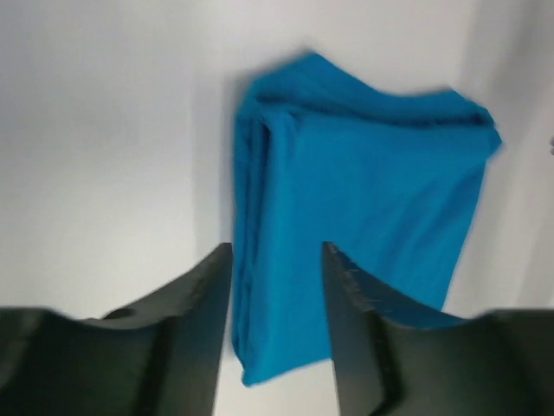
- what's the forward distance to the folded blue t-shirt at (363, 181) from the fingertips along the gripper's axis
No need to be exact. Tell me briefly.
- About 8 cm, forward only.
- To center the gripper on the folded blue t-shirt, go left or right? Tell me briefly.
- Right, no doubt.
